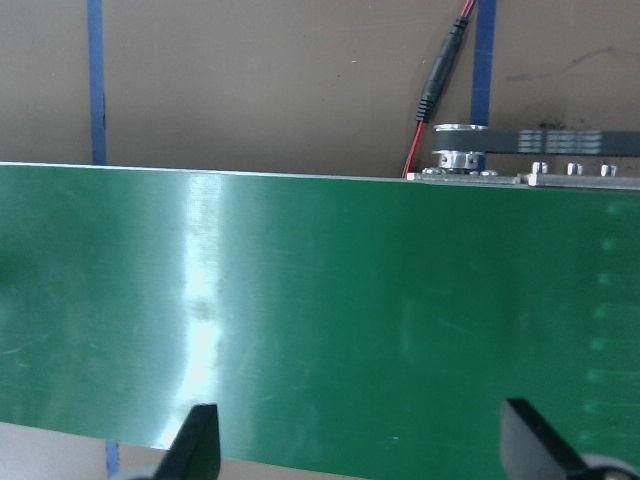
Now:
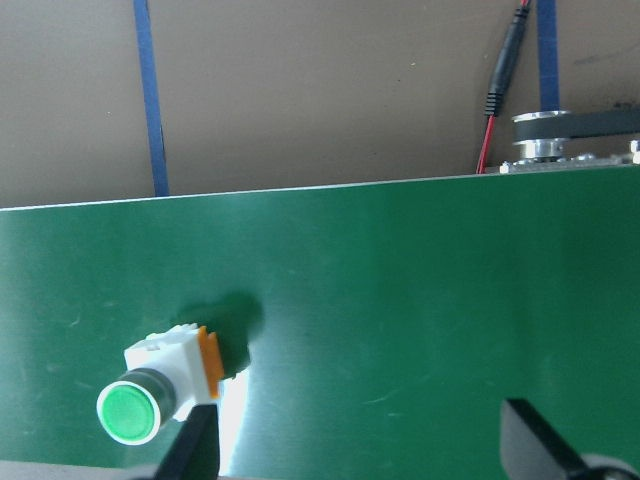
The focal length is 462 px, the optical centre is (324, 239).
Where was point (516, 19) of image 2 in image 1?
[454, 29]
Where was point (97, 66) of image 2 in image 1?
[45, 26]
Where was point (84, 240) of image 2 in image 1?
[5, 200]
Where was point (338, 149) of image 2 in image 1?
[274, 137]
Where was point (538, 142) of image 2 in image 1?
[454, 153]
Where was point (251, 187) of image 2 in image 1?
[187, 165]
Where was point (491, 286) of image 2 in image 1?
[387, 287]
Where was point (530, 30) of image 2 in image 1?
[468, 41]
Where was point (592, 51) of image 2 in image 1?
[525, 69]
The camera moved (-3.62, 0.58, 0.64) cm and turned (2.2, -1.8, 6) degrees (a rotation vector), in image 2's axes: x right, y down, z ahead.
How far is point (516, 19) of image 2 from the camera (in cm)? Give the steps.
Match in image 1: (454, 29)
Lens distortion: small
With the camera's turn undone = (454, 29) rotated by (-2.2, 1.8, -6) degrees = (446, 35)
Disparity in x = 446 - 516 = -70 px
Pixels from centre = 446 - 324 = 122 px
Depth = (focal length * move right - pixels from centre * move ahead) / disparity = (462 * (-3.62) - 122 * 0.64) / (-70) = (-1672.44 - 78.08) / (-70) = -1750.52 / (-70) = 25.0 cm
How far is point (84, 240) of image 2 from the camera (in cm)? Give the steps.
Match in image 1: (5, 200)
Lens distortion: small
With the camera's turn undone = (5, 200) rotated by (-2.2, 1.8, -6) degrees = (25, 250)
Disparity in x = 25 - 84 = -59 px
Pixels from centre = 25 - 324 = -299 px
Depth = (focal length * move right - pixels from centre * move ahead) / disparity = (462 * (-3.62) - (-299) * 0.64) / (-59) = (-1672.44 - (-191.36)) / (-59) = -1481.08 / (-59) = 25.1 cm
